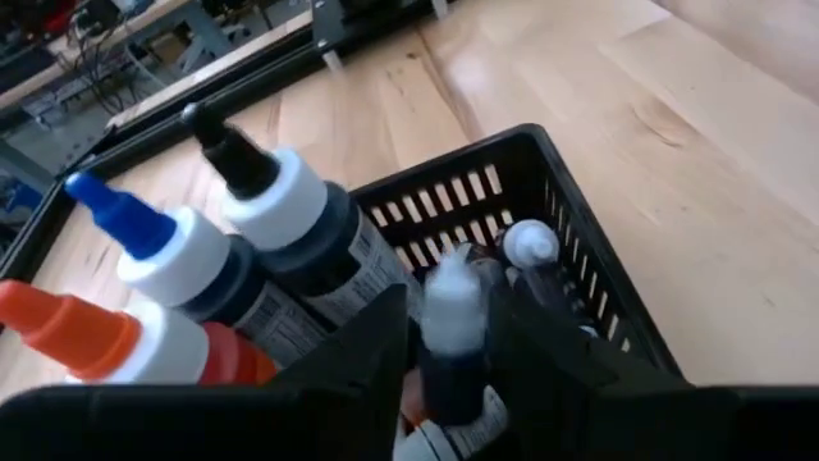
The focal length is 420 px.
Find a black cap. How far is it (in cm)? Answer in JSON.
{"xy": [230, 146], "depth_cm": 10.5}
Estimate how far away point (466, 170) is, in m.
0.159
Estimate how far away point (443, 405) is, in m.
0.124
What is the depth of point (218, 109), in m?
0.400
